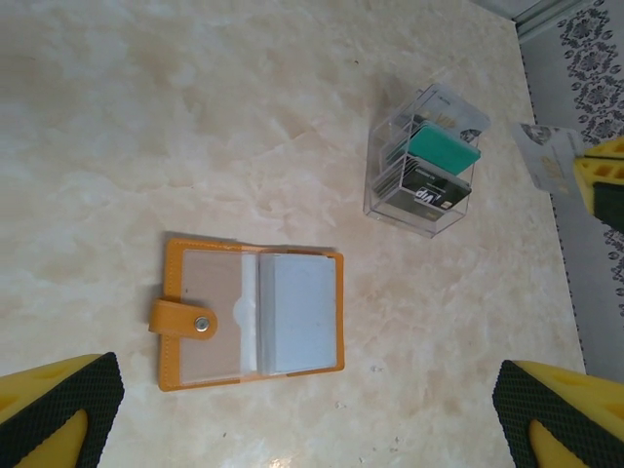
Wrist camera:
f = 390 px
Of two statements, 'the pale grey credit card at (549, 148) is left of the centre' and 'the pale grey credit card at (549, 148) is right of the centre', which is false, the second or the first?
the first
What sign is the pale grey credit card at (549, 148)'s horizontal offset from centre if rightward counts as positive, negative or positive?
positive
